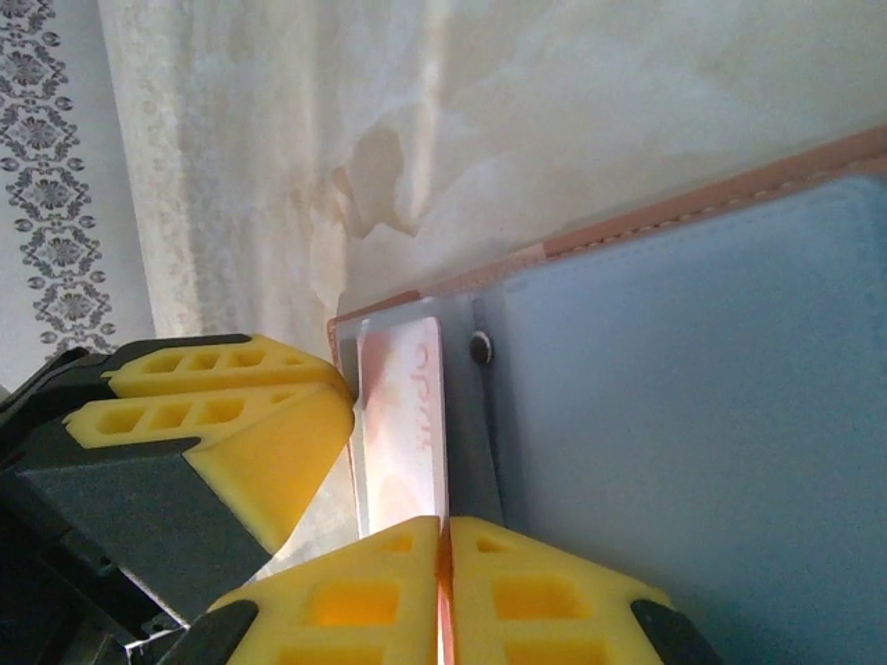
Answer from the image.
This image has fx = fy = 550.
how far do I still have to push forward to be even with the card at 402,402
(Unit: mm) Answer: roughly 36 millimetres
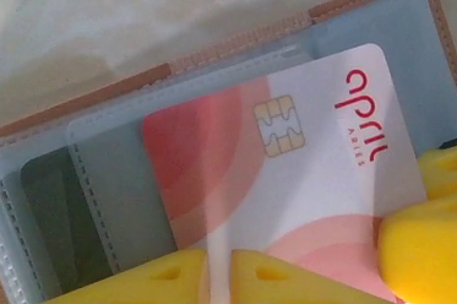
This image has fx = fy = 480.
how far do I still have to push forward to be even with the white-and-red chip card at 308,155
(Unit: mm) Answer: roughly 16 millimetres
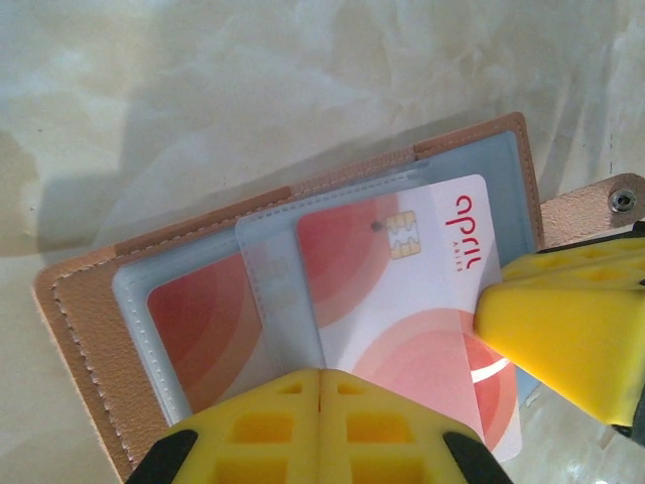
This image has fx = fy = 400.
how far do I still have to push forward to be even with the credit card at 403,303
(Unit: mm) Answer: roughly 15 millimetres
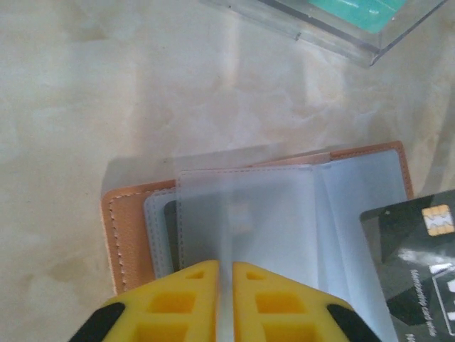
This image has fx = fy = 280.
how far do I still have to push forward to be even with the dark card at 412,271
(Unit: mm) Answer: roughly 14 millimetres
